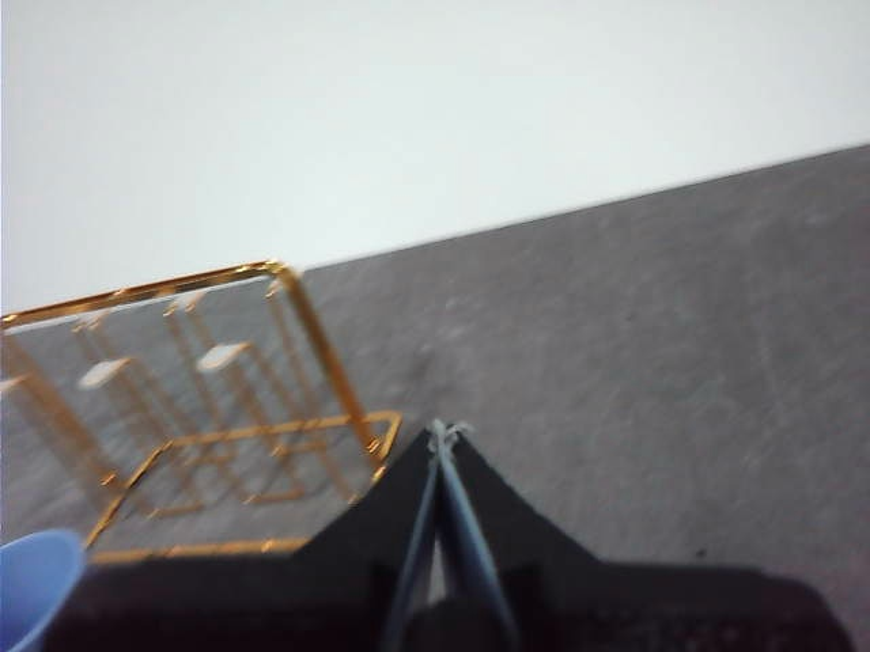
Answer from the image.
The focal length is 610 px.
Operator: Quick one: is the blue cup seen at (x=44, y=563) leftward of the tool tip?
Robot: Yes
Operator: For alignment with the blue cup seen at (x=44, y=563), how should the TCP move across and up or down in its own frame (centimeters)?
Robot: 20.2 cm to the left, 15.2 cm down
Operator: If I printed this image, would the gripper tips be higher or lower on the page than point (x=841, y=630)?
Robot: Higher
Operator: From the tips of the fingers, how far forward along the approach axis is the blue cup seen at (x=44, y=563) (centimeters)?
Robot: Approx. 13.0 cm
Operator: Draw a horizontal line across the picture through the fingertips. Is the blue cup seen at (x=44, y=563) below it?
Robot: Yes
